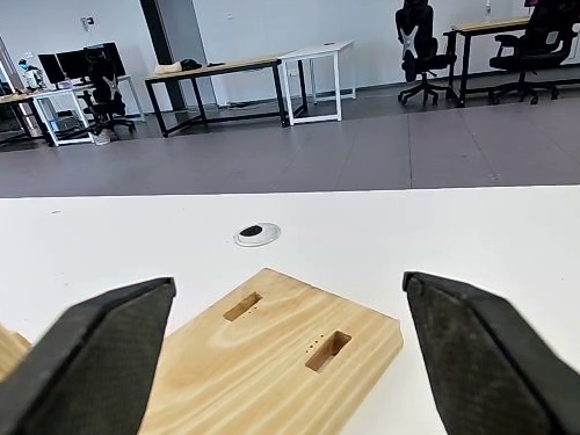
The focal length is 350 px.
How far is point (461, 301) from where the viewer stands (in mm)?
70

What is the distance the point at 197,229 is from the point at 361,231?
20.5cm

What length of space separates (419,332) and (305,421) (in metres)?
0.100

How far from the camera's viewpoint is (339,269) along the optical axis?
31.2 centimetres

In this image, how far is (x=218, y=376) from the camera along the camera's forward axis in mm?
191

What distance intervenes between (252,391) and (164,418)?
4.5cm

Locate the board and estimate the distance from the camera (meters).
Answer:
(272,367), 0.190 meters

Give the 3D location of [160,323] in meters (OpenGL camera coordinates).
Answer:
(-0.033, -0.027, -0.089)

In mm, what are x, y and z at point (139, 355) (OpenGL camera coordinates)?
(-33, -31, -77)

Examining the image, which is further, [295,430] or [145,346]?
[295,430]

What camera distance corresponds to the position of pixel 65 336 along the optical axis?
0.204ft

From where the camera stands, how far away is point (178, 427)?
0.546 ft

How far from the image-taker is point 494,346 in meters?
0.059

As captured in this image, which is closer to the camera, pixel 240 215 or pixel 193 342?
pixel 193 342

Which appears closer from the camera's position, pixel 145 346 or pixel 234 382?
pixel 145 346

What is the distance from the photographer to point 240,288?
26.1cm

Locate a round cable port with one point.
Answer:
[256,236]

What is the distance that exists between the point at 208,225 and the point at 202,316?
220 millimetres

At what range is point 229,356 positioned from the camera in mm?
202
